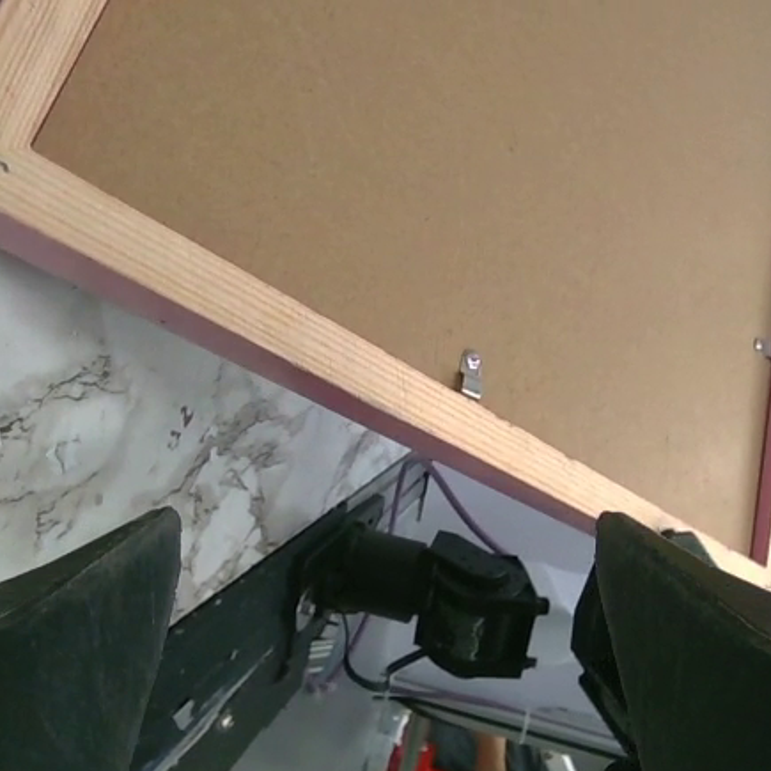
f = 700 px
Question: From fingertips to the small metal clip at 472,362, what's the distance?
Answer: It measures 3.1 inches.

